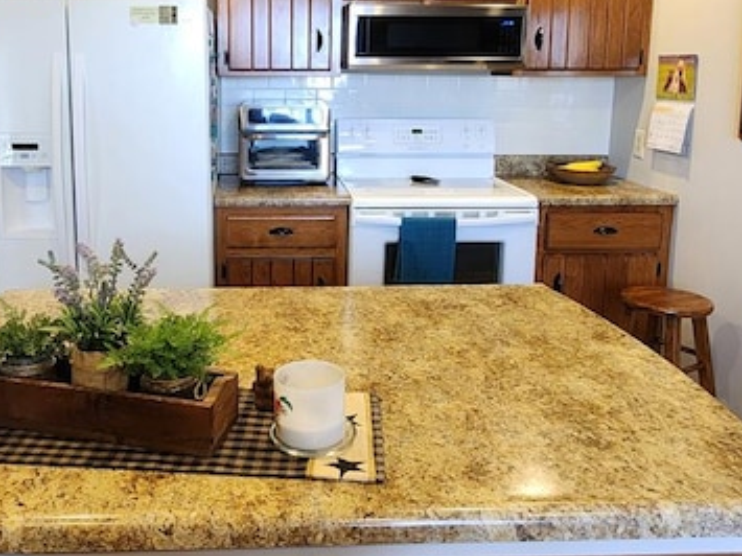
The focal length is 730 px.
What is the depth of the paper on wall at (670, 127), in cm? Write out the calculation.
Edges: (675, 100), (665, 153)
Actual span ≈ 23.1 cm
Apparent span = √((675 - 665)² + (153 - 100)²) = 54 px
Depth = focal length · actual span / apparent span = 730 · 23.1 / 54 = 312.3 cm
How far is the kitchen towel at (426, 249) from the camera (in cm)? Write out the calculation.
Edges: (427, 214), (427, 285)
Actual span ≈ 29.8 cm
Apparent span = 285 - 214 = 71 px
Depth = focal length · actual span / apparent span = 730 · 29.8 / 71 = 306.4 cm
